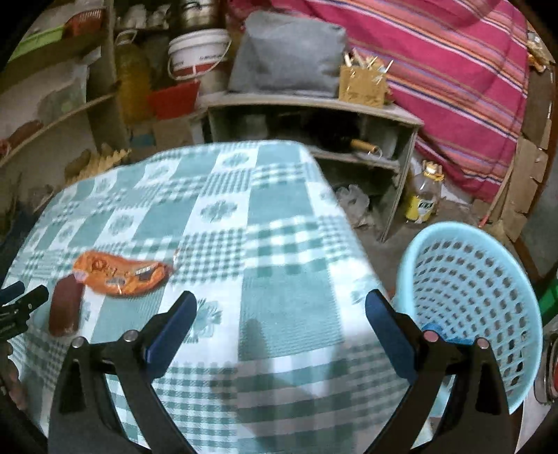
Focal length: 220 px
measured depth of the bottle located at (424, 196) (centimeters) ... 87.9
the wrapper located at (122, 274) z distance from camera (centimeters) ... 18.5
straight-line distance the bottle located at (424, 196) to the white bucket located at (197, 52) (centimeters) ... 125.6
